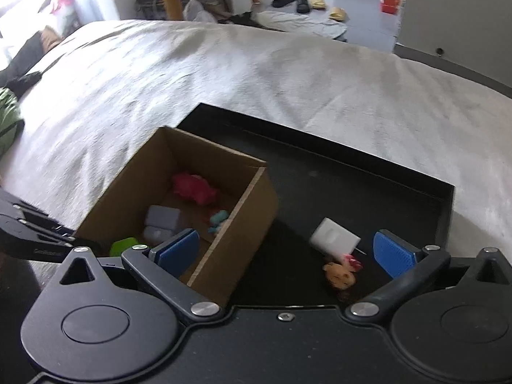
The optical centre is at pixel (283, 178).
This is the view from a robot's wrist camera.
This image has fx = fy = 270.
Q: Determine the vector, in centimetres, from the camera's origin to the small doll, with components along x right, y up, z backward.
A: 6.0, -11.3, -27.0
